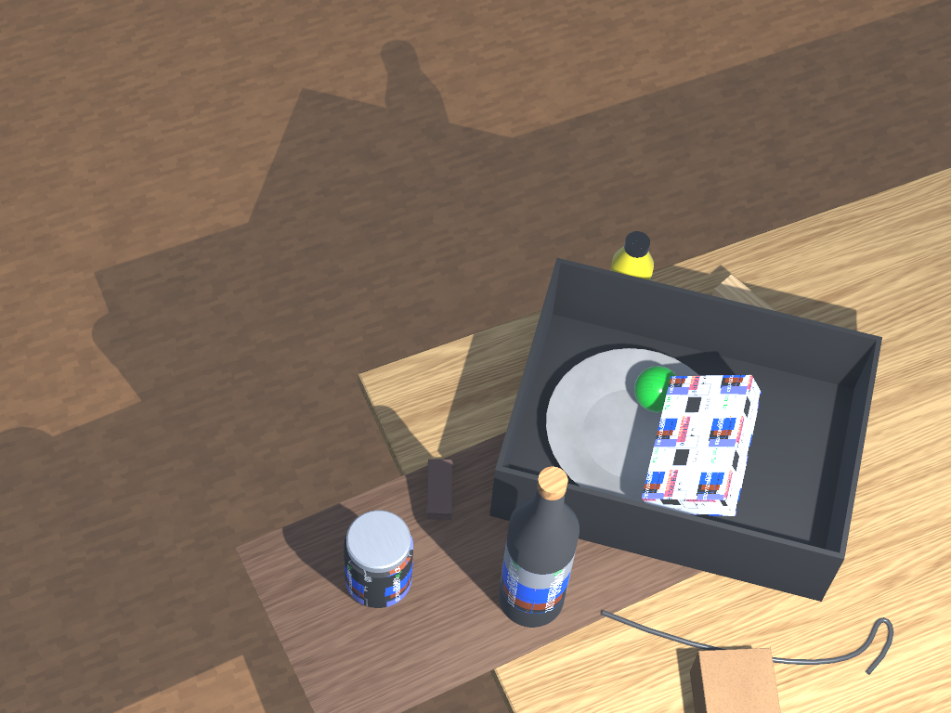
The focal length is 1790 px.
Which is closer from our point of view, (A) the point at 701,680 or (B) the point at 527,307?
(A) the point at 701,680

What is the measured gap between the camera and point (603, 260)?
328.8cm

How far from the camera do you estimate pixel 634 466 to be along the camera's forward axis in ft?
7.079

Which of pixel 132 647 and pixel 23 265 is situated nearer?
pixel 132 647

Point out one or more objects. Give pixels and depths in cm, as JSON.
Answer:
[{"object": "jar", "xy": [378, 559], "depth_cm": 196.7}, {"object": "box", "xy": [703, 444], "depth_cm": 206.9}]

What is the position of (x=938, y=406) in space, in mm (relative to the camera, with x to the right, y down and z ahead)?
(576, 62, 2229)

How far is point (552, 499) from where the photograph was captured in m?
1.820

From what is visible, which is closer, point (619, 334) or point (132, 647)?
point (619, 334)

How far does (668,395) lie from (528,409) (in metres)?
0.177

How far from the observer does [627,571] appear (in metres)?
2.095

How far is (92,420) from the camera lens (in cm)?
307.1

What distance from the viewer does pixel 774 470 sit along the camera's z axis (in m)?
2.168

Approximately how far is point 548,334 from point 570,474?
21.2 cm

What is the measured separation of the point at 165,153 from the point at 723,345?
4.890ft

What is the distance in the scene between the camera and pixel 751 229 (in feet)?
10.952

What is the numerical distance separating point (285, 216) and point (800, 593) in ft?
4.983

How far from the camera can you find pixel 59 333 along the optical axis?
3.155 meters

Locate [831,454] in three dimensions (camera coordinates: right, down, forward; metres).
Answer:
(0.434, 0.119, 2.183)
